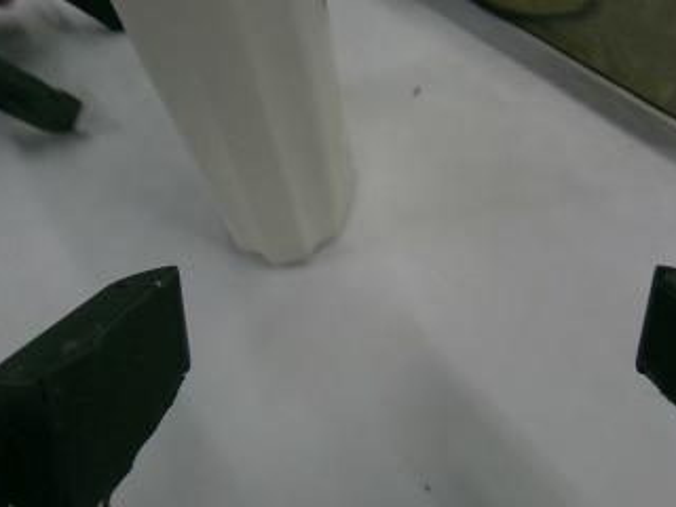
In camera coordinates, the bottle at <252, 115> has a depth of 123 mm.
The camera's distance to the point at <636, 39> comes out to 189 mm.
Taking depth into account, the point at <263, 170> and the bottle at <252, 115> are 20 mm apart.
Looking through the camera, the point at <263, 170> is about 140 mm away.
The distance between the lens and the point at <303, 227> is 167 mm.
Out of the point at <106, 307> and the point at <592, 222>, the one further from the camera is the point at <592, 222>.
